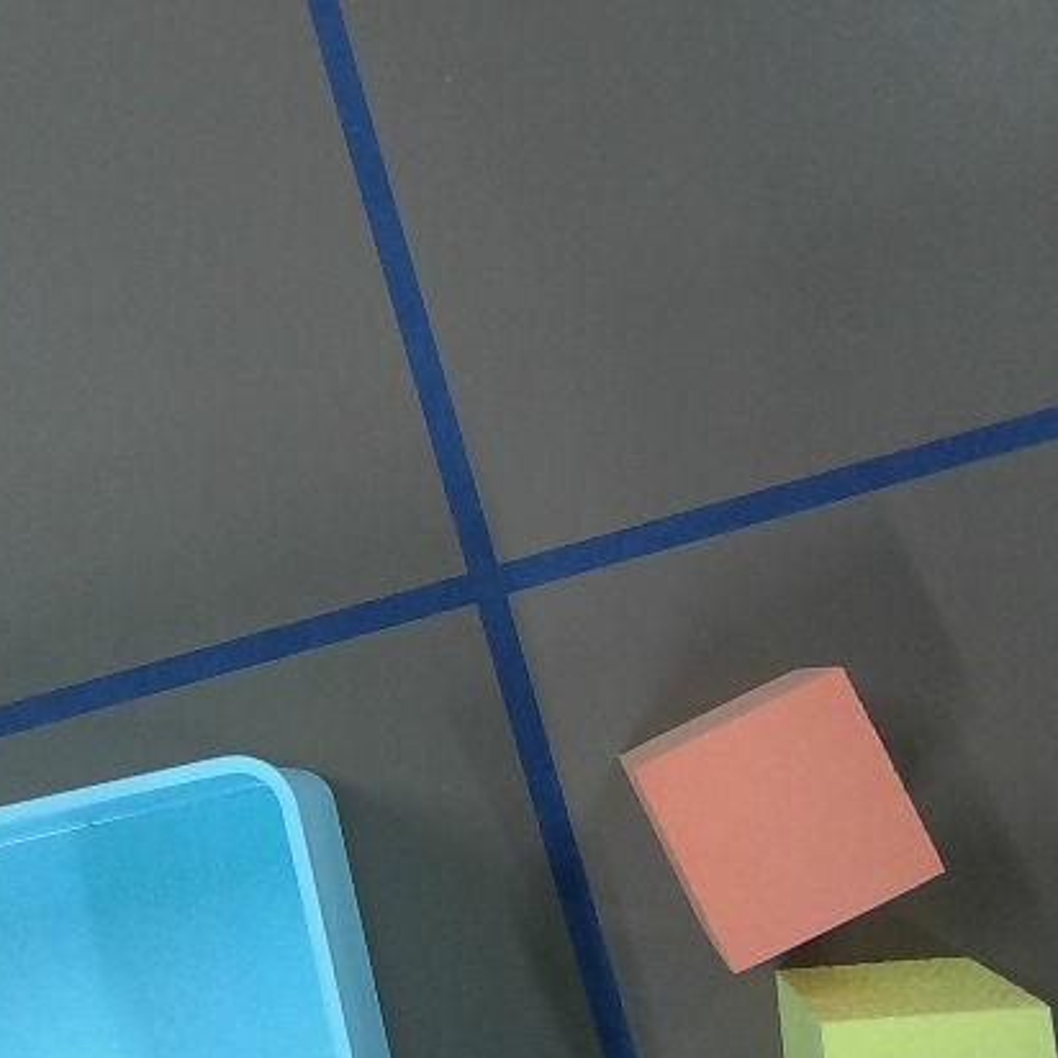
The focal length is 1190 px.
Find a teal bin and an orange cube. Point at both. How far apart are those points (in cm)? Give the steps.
Teal bin: at (83, 1013), depth ≈ 37.6 cm
Orange cube: at (784, 820), depth ≈ 31.3 cm
Difference across the image ≈ 21.6 cm
Depth difference = 37.6 − 31.3 = 6.3 cm
Straight-line distance = √(difference across the image² + depth difference²) = √(21.6² + 6.3²) = 22.5 cm
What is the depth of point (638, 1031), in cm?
37.0
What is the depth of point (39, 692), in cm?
38.5
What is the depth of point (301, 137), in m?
0.389
